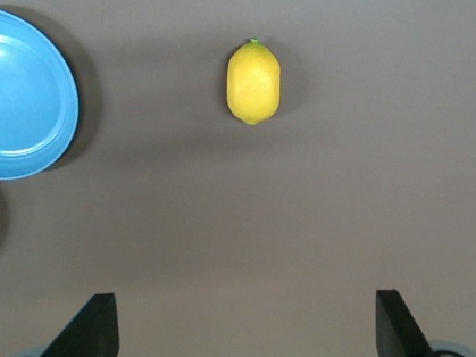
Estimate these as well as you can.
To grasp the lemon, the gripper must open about 55 millimetres.
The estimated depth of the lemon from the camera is 452 millimetres.
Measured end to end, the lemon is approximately 92 millimetres.
